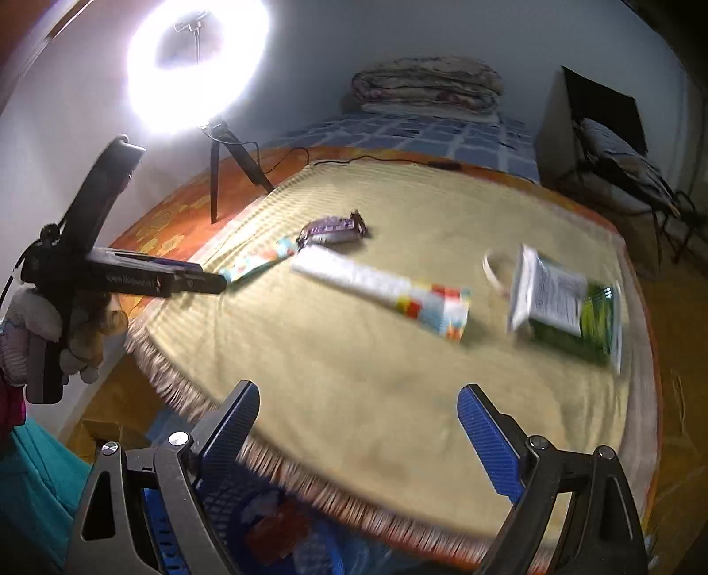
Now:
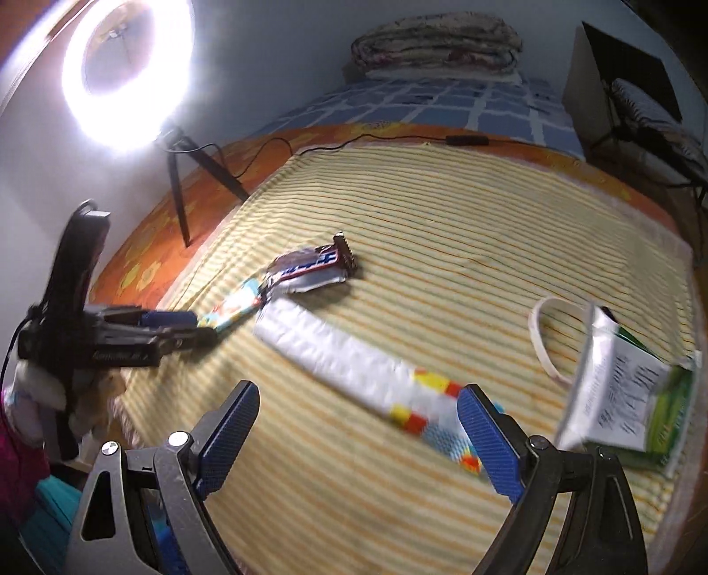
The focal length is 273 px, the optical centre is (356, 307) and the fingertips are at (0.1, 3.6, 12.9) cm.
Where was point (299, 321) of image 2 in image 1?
[329, 258]
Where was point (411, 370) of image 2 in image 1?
[408, 281]
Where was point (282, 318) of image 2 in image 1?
[316, 256]
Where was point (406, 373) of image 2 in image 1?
[405, 282]
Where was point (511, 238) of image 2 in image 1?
[472, 223]
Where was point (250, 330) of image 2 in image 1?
[286, 266]
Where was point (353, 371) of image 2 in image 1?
[371, 279]
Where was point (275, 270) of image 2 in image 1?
[309, 228]
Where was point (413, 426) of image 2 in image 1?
[413, 308]
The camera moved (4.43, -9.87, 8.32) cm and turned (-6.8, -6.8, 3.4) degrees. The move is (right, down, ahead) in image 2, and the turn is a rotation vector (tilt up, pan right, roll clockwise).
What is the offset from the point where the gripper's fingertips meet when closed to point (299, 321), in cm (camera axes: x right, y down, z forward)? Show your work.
Match in image 1: (329, 258)
Lens distortion: small
Without the rotation = (329, 258) rotated by (6.8, 6.8, -3.4) degrees = (357, 225)
Parallax in y = 225 - 321 = -96 px
Pixels from centre = 225 - 307 = -82 px
Depth = (focal length × move down - pixels from centre × move ahead) / parallax = (273 × (-9.87) - (-82) × 8.32) / (-96) = (-2694.51 - (-682.24)) / (-96) = -2012.27 / (-96) = 21.0 cm
Right of the camera = (x - centre x) × depth / focal length = (299 - 356) × 21.0 / 273 = -4.4 cm
Down from the camera = (y - centre y) × depth / focal length = (321 - 307) × 21.0 / 273 = 1.1 cm
Offset = (right, down, depth) - fingertips = (-4.4, 1.1, 21.0) - (0.1, 3.6, 12.9) = (-4.5, -2.5, 8.1) cm
Between the fingers? no
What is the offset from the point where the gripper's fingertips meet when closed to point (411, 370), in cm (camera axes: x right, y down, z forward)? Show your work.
Match in image 1: (408, 281)
Lens distortion: small
Without the rotation = (408, 281) rotated by (6.8, 6.8, -3.4) degrees = (441, 242)
Parallax in y = 242 - 370 = -128 px
Pixels from centre = 242 - 307 = -65 px
Depth = (focal length × move down - pixels from centre × move ahead) / parallax = (273 × (-9.87) - (-65) × 8.32) / (-128) = (-2694.51 - (-540.8)) / (-128) = -2153.71 / (-128) = 16.8 cm
Right of the camera ≈ 3.5 cm
Down from the camera ≈ 4.0 cm
Offset = (right, down, depth) - fingertips = (3.5, 4.0, 16.8) - (0.1, 3.6, 12.9) = (3.4, 0.4, 3.9) cm
Between the fingers? no
